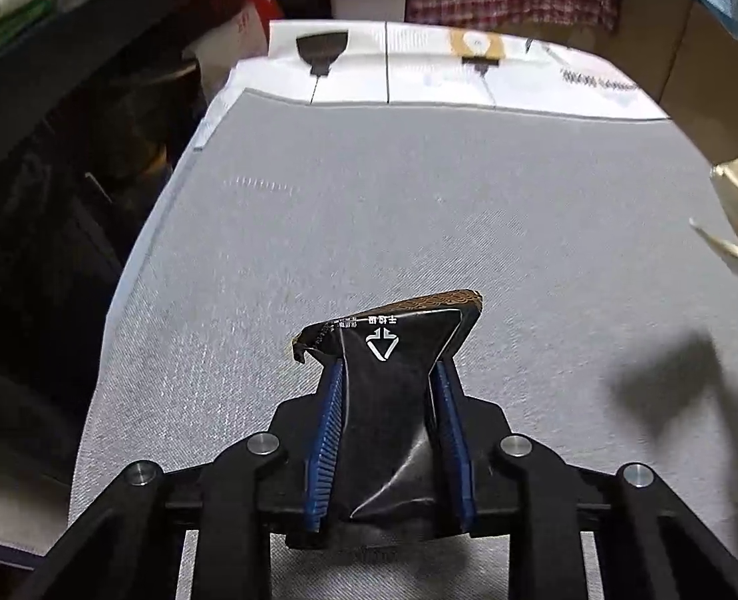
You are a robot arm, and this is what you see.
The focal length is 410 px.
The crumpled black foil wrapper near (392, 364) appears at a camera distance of 12.1 cm.
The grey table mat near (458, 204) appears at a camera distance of 24.8 cm.
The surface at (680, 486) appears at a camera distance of 14.0 cm.
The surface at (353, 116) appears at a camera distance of 31.0 cm.
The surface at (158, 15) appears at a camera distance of 20.1 cm.
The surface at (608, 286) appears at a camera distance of 20.9 cm.
